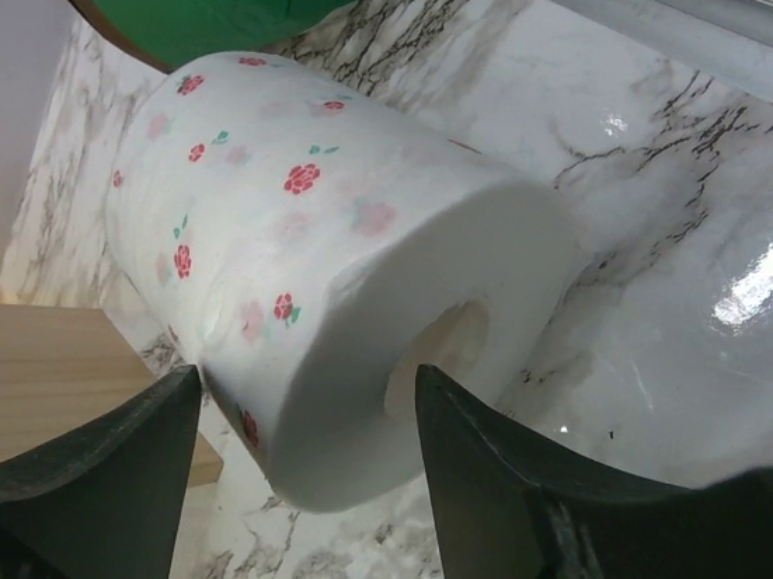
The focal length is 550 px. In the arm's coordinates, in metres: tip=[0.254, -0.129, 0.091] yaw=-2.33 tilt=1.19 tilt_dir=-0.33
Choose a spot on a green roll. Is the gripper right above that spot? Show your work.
Green roll: at (166, 16)
Going straight down, the gripper lands at: (305, 379)
Gap right in the picture ~ -0.087 m
Gap up in the picture ~ 0.154 m
Picture right, in the arm's axes = (cos(yaw), sin(yaw)) = (cos(-2.33), sin(-2.33)) = (-0.688, -0.725)
Picture up, in the arm's axes = (-sin(yaw), cos(yaw)) = (0.725, -0.688)
Move = gap right * picture right + gap up * picture up = -0.087 * (-0.688, -0.725) + 0.154 * (0.725, -0.688) = (0.172, -0.043) m
New position = tip + move = (0.254, -0.129) + (0.172, -0.043) = (0.426, -0.172) m
Length of the move = sqrt(0.172**2 + (-0.043)**2) = 0.177 m
Lined up (within 0.02 m)? 0.177 >= 0.02, so no
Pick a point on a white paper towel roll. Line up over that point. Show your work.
White paper towel roll: at (298, 226)
Going straight down, the gripper lands at: (305, 379)
Gap right in the picture ~ 0.024 m
Gap up in the picture ~ 0.033 m
Picture right, in the arm's axes = (cos(yaw), sin(yaw)) = (cos(-2.33), sin(-2.33)) = (-0.688, -0.725)
Picture up, in the arm's axes = (-sin(yaw), cos(yaw)) = (0.725, -0.688)
Move = gap right * picture right + gap up * picture up = 0.024 * (-0.688, -0.725) + 0.033 * (0.725, -0.688) = (0.007, -0.040) m
New position = tip + move = (0.254, -0.129) + (0.007, -0.040) = (0.261, -0.169) m
Length of the move = sqrt(0.007**2 + (-0.040)**2) = 0.041 m
Lined up before moving (within 0.02 m)? 0.041 >= 0.02, so no
